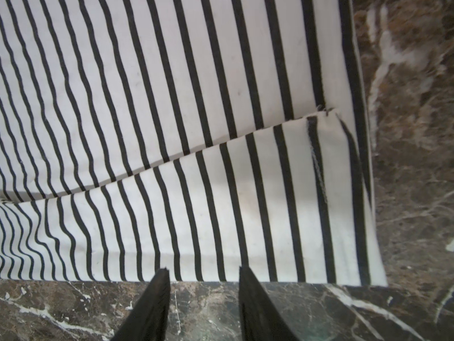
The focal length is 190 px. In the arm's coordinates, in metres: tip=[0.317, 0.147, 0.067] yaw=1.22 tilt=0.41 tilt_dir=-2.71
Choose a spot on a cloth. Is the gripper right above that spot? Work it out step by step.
Cloth: pixel (125, 154)
Where the gripper would land: (226, 226)
Offset right in the picture ≈ -0.086 m
Offset up in the picture ≈ 0.049 m
Picture right, in the arm's axes = (cos(yaw), sin(yaw)) = (cos(1.22), sin(1.22)) = (0.344, 0.939)
Picture up, in the arm's axes = (-sin(yaw), cos(yaw)) = (-0.939, 0.344)
Move = offset right × picture right + offset up × picture up = -0.086 × (0.344, 0.939) + 0.049 × (-0.939, 0.344) = (-0.076, -0.064) m
Goal = tip + move = (0.317, 0.147) + (-0.076, -0.064) = (0.241, 0.083) m
Distance to move = √((-0.076)² + (-0.064)²) = 0.099 m
Lined up (within 0.02 m)? 0.099 ≥ 0.02, so no
